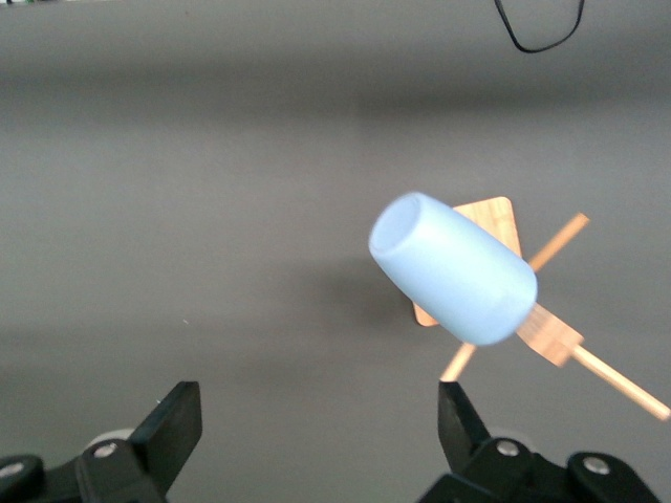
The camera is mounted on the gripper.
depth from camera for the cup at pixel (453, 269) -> Looks like 0.259 m.
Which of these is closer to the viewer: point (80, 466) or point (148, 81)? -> Closer: point (80, 466)
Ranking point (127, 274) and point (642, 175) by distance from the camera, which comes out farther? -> Point (127, 274) is farther.
